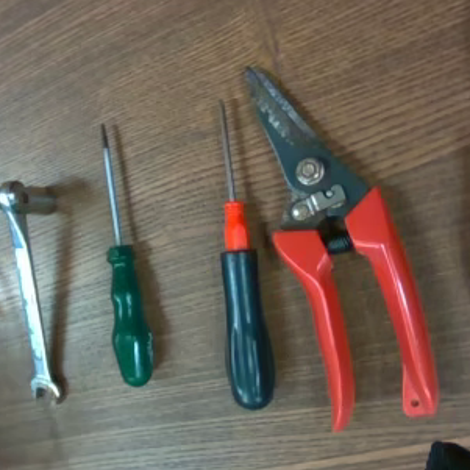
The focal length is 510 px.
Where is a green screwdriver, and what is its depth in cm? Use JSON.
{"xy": [130, 333], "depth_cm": 25.6}
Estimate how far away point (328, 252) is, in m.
0.224
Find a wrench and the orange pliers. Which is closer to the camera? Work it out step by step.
Wrench: at (19, 200), depth ≈ 26.1 cm
Orange pliers: at (334, 222), depth ≈ 22.8 cm
Compare the depths: 22.8 < 26.1
Closer to the camera: orange pliers
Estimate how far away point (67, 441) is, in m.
0.297
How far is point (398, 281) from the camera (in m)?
0.208
